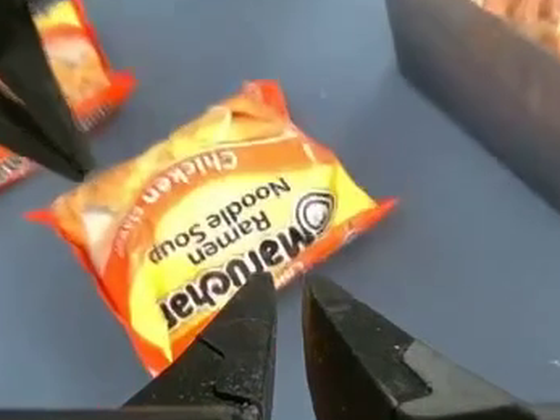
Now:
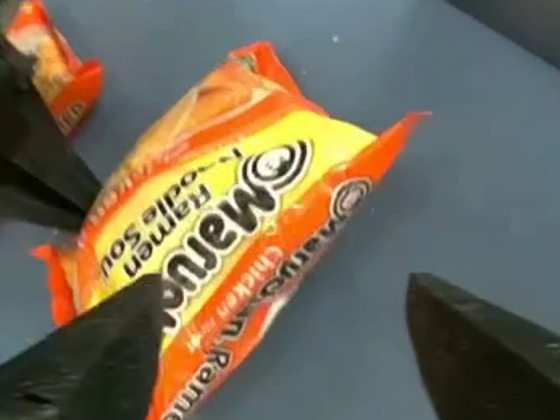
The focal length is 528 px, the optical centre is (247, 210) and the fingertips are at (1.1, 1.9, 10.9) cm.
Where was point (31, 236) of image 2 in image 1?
[40, 201]
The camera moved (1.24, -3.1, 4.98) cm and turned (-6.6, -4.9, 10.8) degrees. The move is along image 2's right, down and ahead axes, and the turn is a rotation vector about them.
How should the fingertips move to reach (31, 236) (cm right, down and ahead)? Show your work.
In image 1: (40, 201)
Lens distortion: small
Without the rotation = (40, 201) rotated by (6.6, 4.9, -10.8) degrees = (86, 175)
Shift in y = 175 - 236 = -61 px
Pixels from centre = 175 - 210 = -35 px
Depth = (focal length * move down - pixels from centre * move ahead) / shift = (528 * (-3.1) - (-35) * 4.98) / (-61) = (-1636.8 - (-174.3)) / (-61) = -1462.5 / (-61) = 24.0 cm
Right of the camera = (x - centre x) * depth / focal length = (31 - 247) * 24.0 / 528 = -9.8 cm
Down from the camera = (y - centre y) * depth / focal length = (236 - 210) * 24.0 / 528 = 1.2 cm
Offset = (right, down, depth) - fingertips = (-9.8, 1.2, 24.0) - (1.1, 1.9, 10.9) = (-10.9, -0.7, 13.1) cm
Between the fingers? no
